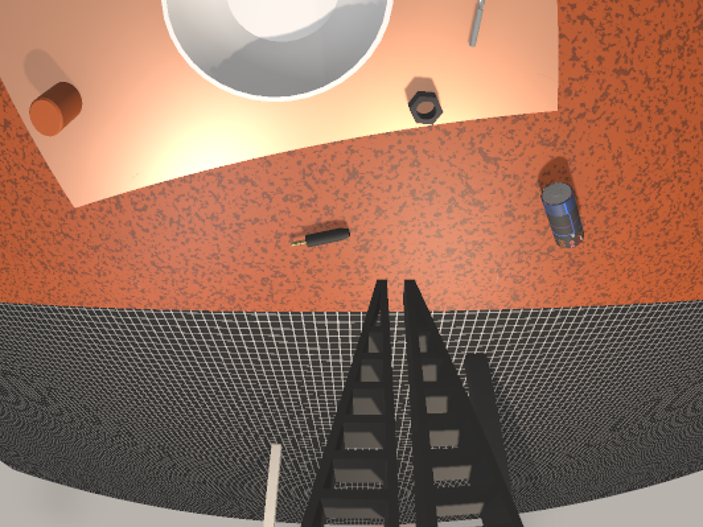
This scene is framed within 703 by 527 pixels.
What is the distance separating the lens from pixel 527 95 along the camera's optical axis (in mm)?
255

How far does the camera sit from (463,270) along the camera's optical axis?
0.37 metres

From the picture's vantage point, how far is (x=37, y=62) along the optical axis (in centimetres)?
23.0

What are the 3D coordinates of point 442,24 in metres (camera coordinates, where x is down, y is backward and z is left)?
(-0.144, -0.226, -0.054)

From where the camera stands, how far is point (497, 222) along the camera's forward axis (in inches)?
13.06

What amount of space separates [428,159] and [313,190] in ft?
0.29

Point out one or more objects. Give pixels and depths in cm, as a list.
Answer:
- cylinder [56, 108]: 22.8 cm
- battery [563, 214]: 29.2 cm
- nut [424, 116]: 26.5 cm
- plug [324, 238]: 33.4 cm
- bowl [276, 16]: 22.1 cm

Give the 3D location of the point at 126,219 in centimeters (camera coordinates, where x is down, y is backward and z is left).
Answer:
(-3.8, -33.4, 19.5)

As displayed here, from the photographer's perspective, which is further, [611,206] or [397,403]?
[397,403]

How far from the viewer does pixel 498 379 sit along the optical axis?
170.9 centimetres

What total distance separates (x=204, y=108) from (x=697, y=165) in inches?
15.73

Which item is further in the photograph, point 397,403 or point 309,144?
point 397,403

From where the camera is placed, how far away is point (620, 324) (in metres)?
1.46

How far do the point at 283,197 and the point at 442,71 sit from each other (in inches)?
5.83

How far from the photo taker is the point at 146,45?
232 millimetres

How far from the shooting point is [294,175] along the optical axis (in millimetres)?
305

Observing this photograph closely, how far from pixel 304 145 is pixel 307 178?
2.8 centimetres

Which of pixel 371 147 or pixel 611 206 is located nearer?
pixel 371 147
